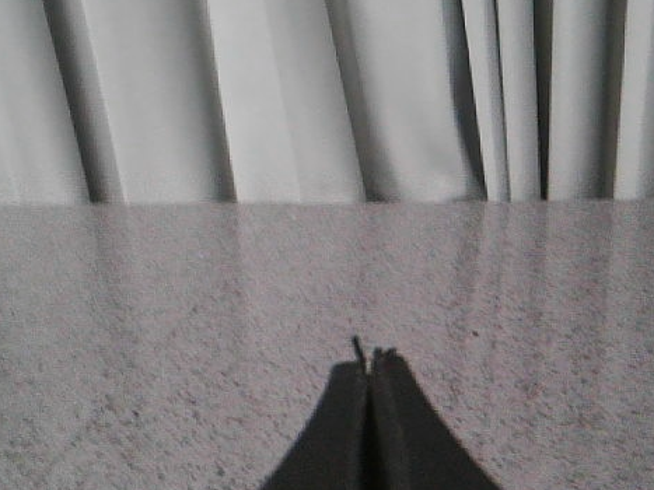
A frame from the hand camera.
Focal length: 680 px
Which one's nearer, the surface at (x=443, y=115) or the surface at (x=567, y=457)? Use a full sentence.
In the depth comparison of the surface at (x=443, y=115) and the surface at (x=567, y=457), the closer one is the surface at (x=567, y=457).

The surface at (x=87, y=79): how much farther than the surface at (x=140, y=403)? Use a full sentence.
The additional distance from the camera to the surface at (x=87, y=79), beyond the surface at (x=140, y=403), is 332 mm.

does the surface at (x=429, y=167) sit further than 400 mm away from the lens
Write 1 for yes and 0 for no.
1

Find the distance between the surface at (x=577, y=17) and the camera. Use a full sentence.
The distance from the camera to the surface at (x=577, y=17) is 555 mm.

